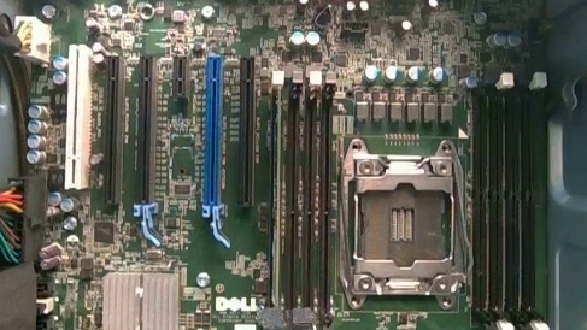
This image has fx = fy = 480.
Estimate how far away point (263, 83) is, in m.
0.296
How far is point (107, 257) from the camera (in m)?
0.292
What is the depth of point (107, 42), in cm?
29.6
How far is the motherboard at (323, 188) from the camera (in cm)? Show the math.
Real span ≈ 30.7 cm
Edge pixels: (50, 190), (545, 188)
Apparent span = √((545 - 50)² + (190 - 188)²) = 495 px
Distance = focal length · real span / apparent span = 480 · 30.7 / 495 = 29.8 cm
